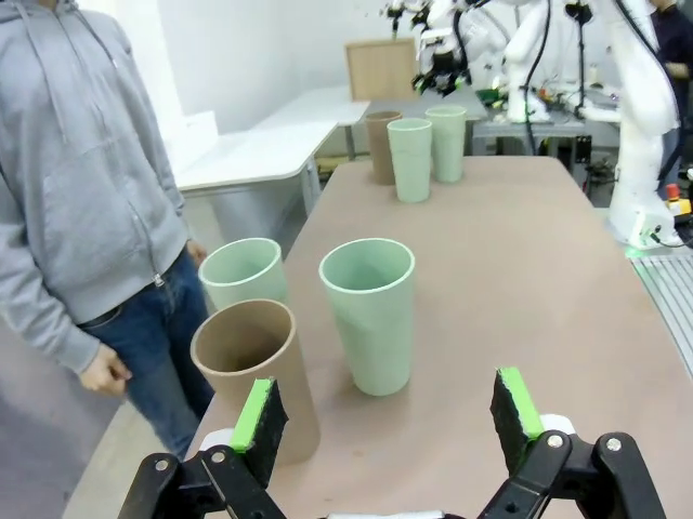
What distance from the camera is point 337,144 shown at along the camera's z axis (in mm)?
3705

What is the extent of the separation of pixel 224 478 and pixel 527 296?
522mm

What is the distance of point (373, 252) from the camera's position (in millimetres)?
397

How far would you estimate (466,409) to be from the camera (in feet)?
1.279

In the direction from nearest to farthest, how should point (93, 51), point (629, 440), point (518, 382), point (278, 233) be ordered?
point (629, 440) → point (518, 382) → point (93, 51) → point (278, 233)

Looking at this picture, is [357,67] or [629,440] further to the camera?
[357,67]

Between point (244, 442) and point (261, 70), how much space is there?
9.815 ft

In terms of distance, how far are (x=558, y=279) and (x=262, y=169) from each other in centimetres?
92.0

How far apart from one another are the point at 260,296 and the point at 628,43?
0.852m

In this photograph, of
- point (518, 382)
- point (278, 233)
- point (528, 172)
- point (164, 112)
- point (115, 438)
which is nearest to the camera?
point (518, 382)

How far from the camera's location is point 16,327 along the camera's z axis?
0.479 meters

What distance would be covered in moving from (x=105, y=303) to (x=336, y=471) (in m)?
0.503

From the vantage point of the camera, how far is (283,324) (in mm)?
326

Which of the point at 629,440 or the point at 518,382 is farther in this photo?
the point at 518,382

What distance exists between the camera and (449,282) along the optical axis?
57.2 cm

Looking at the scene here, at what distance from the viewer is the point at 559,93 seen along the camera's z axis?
213.4 cm

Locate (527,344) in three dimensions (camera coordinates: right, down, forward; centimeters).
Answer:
(22.3, 9.7, 44.7)

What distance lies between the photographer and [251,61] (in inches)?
96.81

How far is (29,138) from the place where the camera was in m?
0.423

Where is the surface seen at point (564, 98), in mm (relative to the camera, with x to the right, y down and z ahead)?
(1337, -1037, 2018)

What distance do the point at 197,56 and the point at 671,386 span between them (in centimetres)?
231.0

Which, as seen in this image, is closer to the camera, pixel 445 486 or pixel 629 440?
pixel 629 440

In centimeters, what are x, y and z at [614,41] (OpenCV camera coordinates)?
(56.9, -48.2, 59.9)
